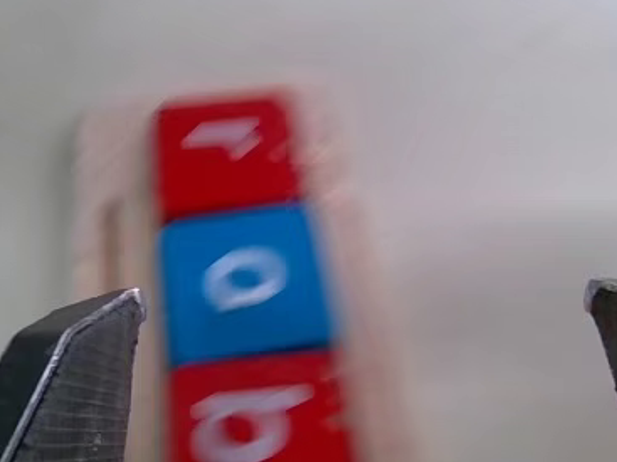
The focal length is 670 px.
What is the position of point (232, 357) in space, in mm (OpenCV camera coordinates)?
(-14, 24, 123)

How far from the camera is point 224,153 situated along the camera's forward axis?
0.487 ft

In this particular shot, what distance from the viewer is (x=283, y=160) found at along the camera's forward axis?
0.487 feet

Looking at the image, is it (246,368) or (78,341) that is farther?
(246,368)

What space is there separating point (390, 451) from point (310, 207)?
5.2 cm

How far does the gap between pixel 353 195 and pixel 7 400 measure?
10.5 cm

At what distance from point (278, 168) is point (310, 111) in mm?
28

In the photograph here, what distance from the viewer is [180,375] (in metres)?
0.12

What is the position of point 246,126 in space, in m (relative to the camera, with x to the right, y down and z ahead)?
(-0.014, -0.024, 0.153)

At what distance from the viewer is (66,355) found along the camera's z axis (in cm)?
7.1

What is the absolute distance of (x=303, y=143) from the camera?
16.4 cm

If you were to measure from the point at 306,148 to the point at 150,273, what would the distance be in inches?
1.99

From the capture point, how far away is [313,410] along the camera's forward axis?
11.8cm

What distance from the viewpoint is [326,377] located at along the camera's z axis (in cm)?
12.1

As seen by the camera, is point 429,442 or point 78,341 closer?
point 78,341

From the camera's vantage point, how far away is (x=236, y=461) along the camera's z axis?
4.42 inches

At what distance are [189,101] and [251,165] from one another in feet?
0.08

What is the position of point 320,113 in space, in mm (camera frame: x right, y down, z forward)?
(3, -29, 169)

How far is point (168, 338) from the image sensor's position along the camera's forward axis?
0.412ft
